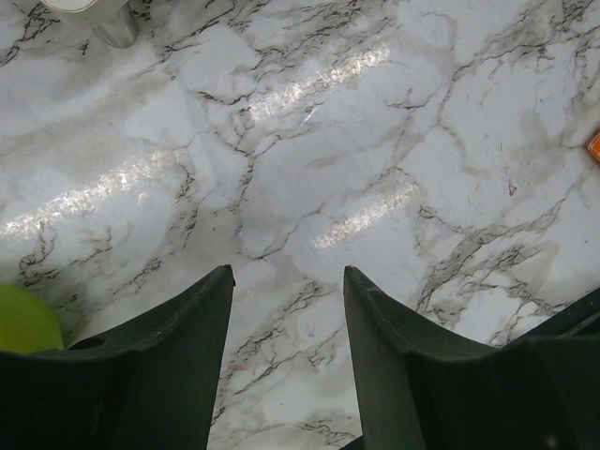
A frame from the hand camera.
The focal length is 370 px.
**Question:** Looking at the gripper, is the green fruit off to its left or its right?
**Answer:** left

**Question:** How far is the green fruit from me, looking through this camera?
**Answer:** ~0.161 m

